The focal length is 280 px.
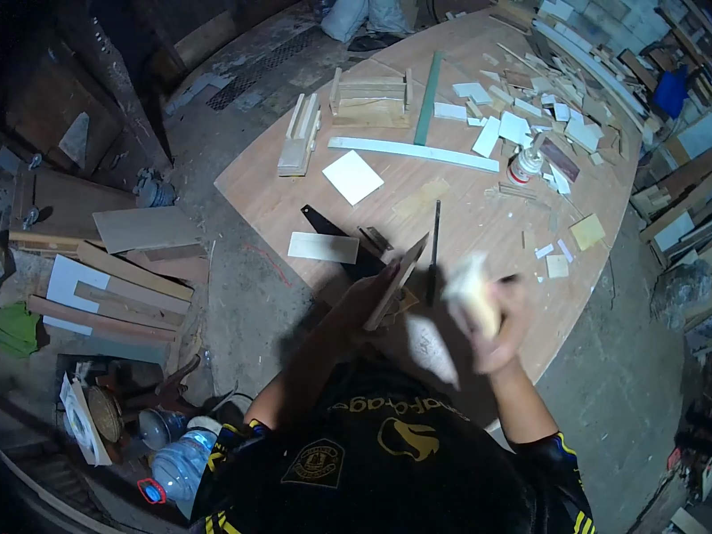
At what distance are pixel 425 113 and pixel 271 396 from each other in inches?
35.93

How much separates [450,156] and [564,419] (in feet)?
6.252

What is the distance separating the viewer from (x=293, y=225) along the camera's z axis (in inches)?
30.89

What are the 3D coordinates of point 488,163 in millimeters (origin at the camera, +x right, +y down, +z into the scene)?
(413, -335, 753)

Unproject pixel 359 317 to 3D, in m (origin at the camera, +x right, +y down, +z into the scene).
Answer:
(0.004, 0.069, 0.374)

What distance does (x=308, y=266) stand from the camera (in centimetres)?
75.5

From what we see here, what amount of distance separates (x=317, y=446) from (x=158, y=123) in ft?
9.597

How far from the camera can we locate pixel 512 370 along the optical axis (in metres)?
0.293

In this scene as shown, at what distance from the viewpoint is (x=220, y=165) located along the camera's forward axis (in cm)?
177.4

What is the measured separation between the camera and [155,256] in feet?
4.442

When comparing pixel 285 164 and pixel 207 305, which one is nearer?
pixel 285 164

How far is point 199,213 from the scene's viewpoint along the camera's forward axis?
173.3cm

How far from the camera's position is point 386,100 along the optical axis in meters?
0.831

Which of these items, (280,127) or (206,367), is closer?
(280,127)

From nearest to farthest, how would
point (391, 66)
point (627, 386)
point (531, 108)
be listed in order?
point (531, 108)
point (391, 66)
point (627, 386)

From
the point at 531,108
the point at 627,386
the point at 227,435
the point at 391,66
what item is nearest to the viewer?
the point at 227,435

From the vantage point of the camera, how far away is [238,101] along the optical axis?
1.856 meters

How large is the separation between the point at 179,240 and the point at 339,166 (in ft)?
4.529

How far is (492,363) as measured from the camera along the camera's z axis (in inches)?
10.03

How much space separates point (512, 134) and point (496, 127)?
0.210ft

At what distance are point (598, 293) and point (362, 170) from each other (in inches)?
73.82

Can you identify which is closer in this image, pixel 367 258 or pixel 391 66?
pixel 367 258

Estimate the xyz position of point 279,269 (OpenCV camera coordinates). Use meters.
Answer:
(-0.445, 0.014, 1.558)
